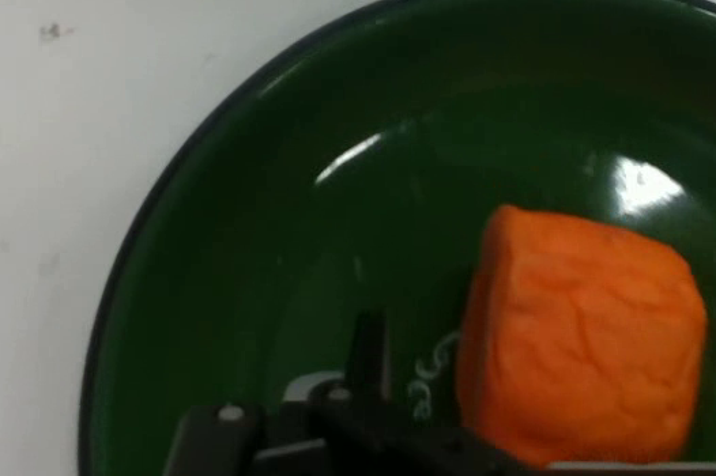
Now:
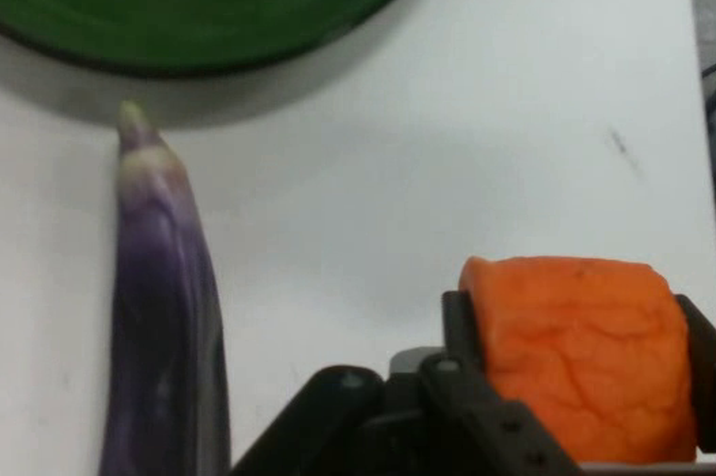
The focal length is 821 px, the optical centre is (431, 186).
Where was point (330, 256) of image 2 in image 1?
out of view
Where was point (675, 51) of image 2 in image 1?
out of view
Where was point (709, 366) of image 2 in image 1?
on the gripper
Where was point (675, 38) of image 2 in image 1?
out of view
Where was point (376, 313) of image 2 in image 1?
out of view
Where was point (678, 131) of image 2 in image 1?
out of view
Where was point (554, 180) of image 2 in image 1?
out of view
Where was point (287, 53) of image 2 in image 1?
out of view
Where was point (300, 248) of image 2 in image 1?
out of view
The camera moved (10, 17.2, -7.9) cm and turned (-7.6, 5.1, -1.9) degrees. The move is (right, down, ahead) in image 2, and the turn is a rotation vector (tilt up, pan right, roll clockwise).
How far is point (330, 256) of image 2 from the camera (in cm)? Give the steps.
Match in image 1: out of view, so can't triangulate
Depth by eye: about 29.0 cm
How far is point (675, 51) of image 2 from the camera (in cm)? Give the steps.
Match in image 1: out of view, so can't triangulate
Depth by eye: about 31.9 cm
